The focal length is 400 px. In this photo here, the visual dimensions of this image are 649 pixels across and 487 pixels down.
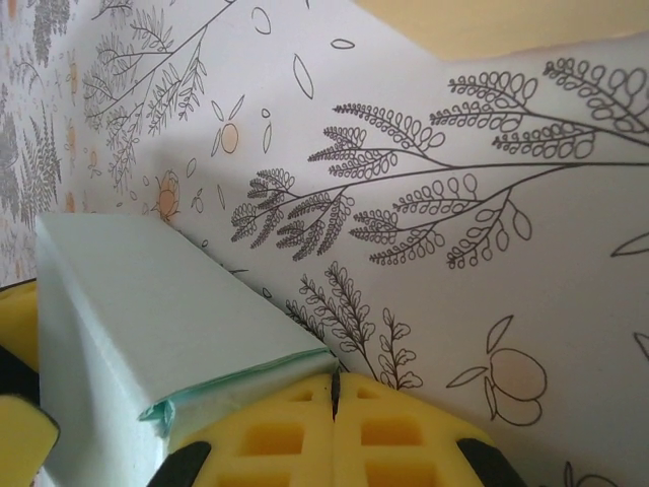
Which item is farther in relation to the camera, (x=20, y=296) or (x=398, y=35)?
(x=20, y=296)

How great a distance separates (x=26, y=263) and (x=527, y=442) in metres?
0.436

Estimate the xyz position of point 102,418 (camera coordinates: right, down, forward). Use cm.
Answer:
(-5.0, 3.9, 8.8)

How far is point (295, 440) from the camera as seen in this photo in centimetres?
7.1

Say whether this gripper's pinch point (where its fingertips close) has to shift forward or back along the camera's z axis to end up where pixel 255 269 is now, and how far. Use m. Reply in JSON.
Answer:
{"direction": "forward", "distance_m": 0.024}

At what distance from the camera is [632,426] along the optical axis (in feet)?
0.186

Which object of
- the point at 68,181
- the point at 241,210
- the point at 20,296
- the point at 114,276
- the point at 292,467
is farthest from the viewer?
the point at 68,181

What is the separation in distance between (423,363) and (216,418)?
41 millimetres

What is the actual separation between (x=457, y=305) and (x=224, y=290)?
0.063 metres

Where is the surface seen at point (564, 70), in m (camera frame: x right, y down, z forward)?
(0.036, -0.026, 0.059)

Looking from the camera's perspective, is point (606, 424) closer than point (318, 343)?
Yes

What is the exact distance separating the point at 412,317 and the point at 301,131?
5.3 centimetres

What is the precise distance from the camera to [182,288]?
0.337 feet

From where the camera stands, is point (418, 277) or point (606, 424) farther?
point (418, 277)

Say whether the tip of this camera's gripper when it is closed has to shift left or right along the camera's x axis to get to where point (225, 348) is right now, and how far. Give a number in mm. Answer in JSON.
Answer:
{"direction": "left", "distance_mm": 22}

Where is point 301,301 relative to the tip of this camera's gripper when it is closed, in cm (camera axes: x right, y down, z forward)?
(-0.8, -2.0, 1.1)

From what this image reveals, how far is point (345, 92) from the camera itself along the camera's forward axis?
0.089 meters

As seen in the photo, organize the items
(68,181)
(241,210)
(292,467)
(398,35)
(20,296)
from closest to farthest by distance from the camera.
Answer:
(292,467) < (398,35) < (241,210) < (20,296) < (68,181)

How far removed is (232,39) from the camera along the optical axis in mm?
117

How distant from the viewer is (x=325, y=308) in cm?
9.9

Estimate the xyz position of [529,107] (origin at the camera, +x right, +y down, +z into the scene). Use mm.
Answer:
(32, -22, 63)

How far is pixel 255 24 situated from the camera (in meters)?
0.109

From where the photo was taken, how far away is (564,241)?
0.061m

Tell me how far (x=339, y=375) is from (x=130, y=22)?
0.170 metres

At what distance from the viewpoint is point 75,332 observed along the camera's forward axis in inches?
3.82

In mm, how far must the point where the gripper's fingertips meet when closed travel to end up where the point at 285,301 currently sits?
28
